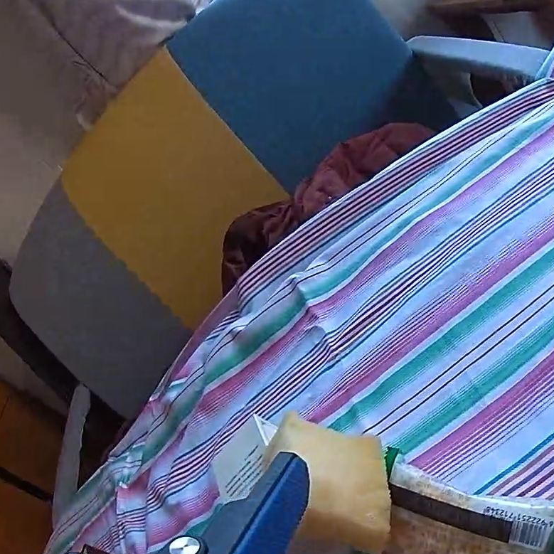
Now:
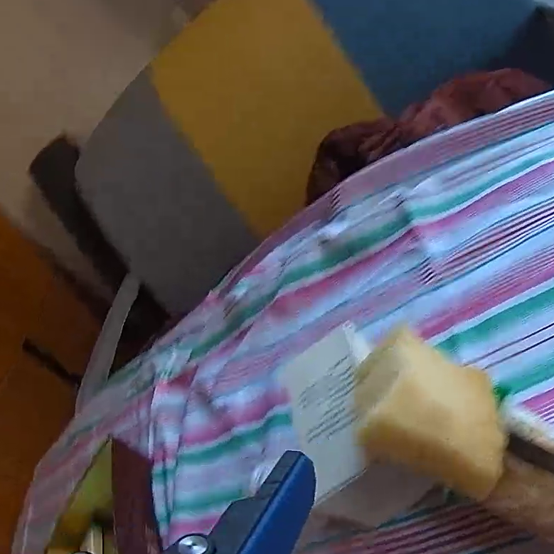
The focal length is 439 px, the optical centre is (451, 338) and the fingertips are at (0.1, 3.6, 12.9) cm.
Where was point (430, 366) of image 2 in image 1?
[319, 443]
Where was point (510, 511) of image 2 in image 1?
out of view
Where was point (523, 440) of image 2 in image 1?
[414, 494]
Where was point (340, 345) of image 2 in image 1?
[252, 434]
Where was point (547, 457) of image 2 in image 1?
[435, 506]
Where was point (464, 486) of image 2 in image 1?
[363, 546]
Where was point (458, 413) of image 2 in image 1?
[346, 482]
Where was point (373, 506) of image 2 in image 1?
out of view
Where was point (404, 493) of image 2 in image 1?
out of view
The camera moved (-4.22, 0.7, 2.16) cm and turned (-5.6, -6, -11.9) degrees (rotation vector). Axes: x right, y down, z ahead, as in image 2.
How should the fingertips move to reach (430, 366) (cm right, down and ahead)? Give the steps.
In image 1: (319, 443)
Lens distortion: too large to triangulate
Depth by eye ≈ 17.8 cm
Right of the camera = (x − centre x) × depth ÷ focal length = (430 − 451) × 17.8 ÷ 439 = -0.9 cm
Down from the camera = (y − centre y) × depth ÷ focal length = (366 − 338) × 17.8 ÷ 439 = 1.1 cm
Offset = (right, down, depth) − fingertips = (-0.9, 1.1, 17.8) − (0.1, 3.6, 12.9) = (-1.0, -2.5, 4.9) cm
If I closed now, would that point be between the fingertips? no
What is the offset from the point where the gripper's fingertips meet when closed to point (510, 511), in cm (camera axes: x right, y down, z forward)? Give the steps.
In image 1: out of view, so can't triangulate
Depth by eye ≈ 18.3 cm
Right of the camera ≈ 2.6 cm
Down from the camera ≈ 7.7 cm
Offset = (right, down, depth) − fingertips = (2.6, 7.7, 18.3) − (0.1, 3.6, 12.9) = (2.5, 4.1, 5.4) cm
If I closed now, would that point be between the fingertips? no
